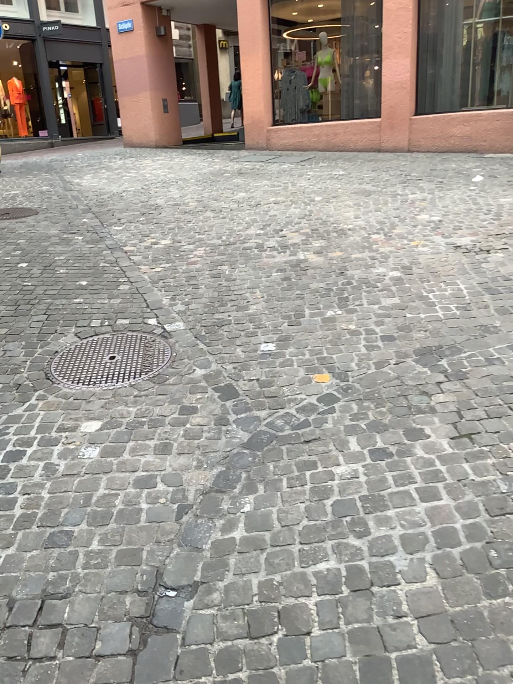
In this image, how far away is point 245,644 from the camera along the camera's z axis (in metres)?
1.63

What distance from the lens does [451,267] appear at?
4301 millimetres

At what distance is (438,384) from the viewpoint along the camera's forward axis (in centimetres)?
278

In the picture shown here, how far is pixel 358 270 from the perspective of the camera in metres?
4.39

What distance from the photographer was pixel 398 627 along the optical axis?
1602 millimetres

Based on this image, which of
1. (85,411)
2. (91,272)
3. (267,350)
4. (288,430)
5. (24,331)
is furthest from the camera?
(91,272)

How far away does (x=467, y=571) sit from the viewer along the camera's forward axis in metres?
1.73

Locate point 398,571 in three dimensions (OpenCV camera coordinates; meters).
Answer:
(0.44, 0.74, 1.77)

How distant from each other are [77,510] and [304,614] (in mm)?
974

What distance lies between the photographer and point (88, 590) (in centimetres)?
183

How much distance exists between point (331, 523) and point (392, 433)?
0.61 metres

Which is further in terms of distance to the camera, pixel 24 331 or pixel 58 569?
pixel 24 331

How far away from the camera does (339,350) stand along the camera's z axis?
3256 millimetres

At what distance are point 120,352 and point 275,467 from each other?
1.47 m

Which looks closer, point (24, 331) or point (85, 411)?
point (85, 411)

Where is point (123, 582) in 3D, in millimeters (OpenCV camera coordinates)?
(-432, 809, 1859)

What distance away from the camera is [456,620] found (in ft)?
5.25

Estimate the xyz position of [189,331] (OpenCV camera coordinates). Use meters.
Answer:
(-0.42, -0.02, 3.65)

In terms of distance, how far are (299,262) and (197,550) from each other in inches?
120

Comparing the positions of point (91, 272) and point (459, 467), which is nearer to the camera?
point (459, 467)

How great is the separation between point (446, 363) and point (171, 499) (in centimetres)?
160

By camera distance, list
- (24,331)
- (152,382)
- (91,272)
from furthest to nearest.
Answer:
(91,272), (24,331), (152,382)

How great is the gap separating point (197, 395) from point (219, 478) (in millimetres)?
683
